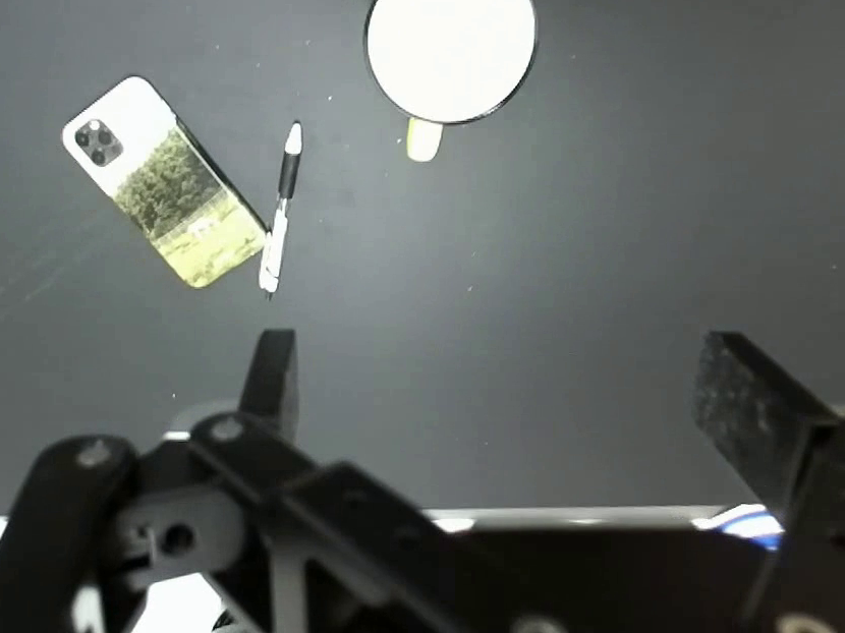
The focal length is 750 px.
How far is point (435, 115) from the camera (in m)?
0.431
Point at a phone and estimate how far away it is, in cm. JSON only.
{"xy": [164, 180], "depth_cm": 52.9}
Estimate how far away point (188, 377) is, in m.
0.611
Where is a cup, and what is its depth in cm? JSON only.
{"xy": [452, 39], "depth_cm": 41.2}
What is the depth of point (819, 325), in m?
0.589
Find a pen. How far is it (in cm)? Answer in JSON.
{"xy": [287, 175], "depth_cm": 53.1}
